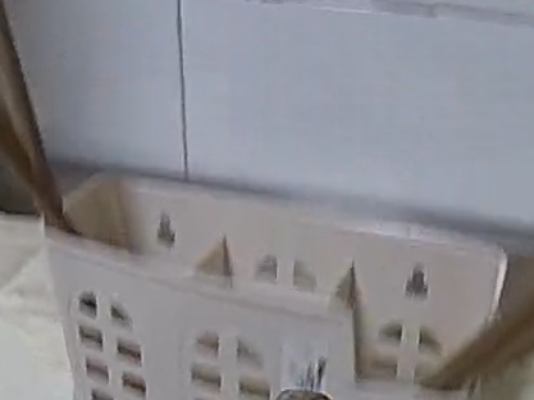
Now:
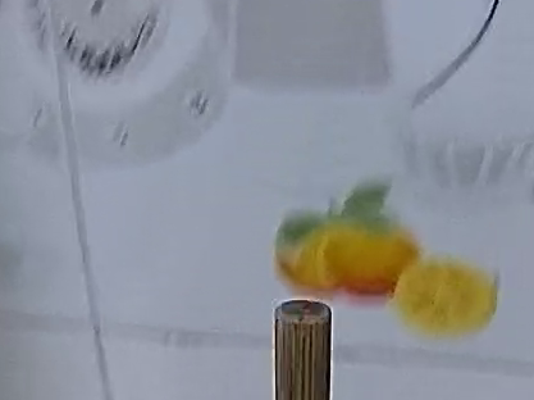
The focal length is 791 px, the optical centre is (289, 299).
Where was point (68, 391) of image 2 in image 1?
[139, 62]
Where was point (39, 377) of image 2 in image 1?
[110, 49]
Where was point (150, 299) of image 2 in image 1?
out of view
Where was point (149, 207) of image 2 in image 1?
out of view
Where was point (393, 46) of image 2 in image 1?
out of view
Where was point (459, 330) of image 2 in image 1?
out of view
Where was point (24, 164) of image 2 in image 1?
out of view
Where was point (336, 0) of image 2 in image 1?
out of view
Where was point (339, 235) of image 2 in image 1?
out of view
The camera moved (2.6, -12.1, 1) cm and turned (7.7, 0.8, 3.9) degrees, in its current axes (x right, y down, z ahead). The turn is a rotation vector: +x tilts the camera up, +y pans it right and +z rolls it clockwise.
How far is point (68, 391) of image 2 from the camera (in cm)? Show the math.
In image 1: (139, 62)
Lens distortion: too large to triangulate
Depth ≈ 43.0 cm
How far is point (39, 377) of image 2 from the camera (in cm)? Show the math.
In image 1: (110, 49)
Lens distortion: too large to triangulate
Depth ≈ 43.2 cm
